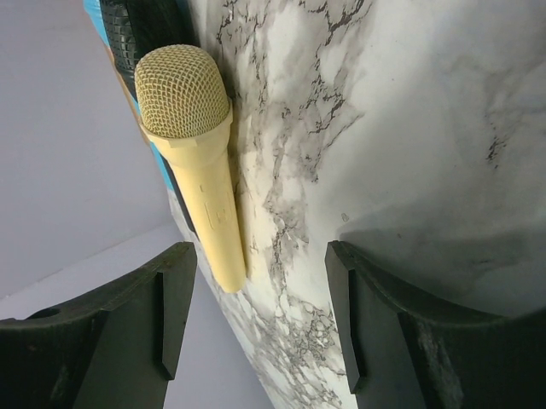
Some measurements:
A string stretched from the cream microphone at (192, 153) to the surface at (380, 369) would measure 13.5 centimeters.
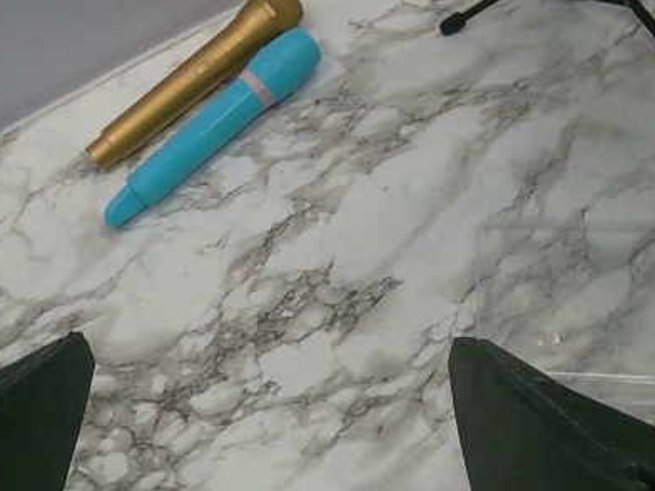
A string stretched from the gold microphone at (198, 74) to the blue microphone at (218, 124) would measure 5.7 centimeters.
